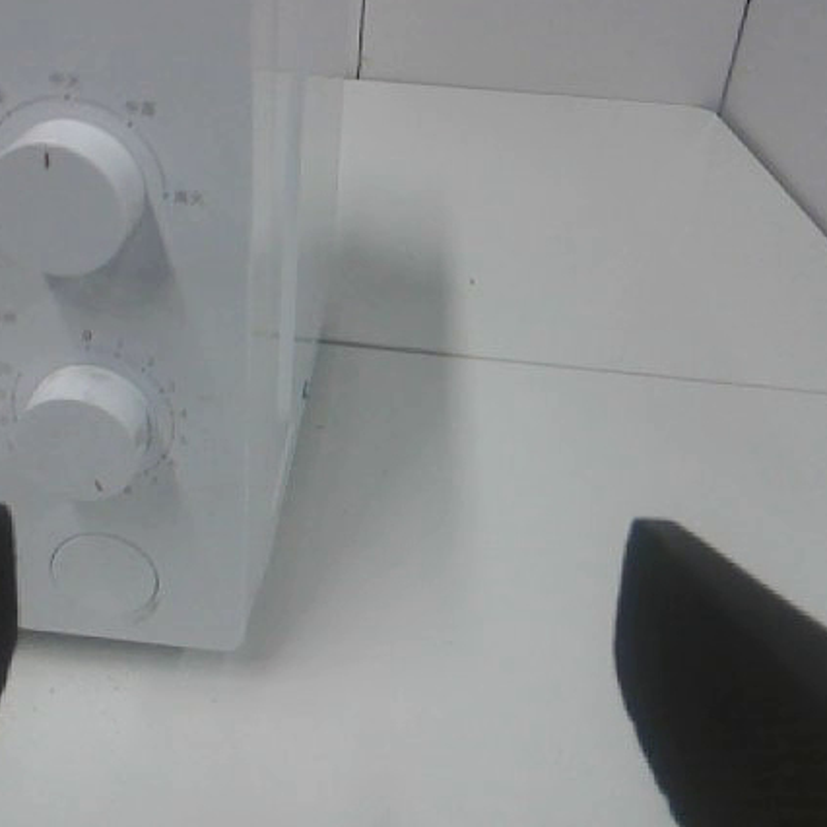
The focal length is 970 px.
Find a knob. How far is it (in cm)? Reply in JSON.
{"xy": [63, 187], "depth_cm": 23.8}
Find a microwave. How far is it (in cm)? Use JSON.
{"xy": [24, 132], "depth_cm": 24.8}
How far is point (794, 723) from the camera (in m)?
0.086
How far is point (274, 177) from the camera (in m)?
0.281
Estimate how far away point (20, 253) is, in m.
0.248
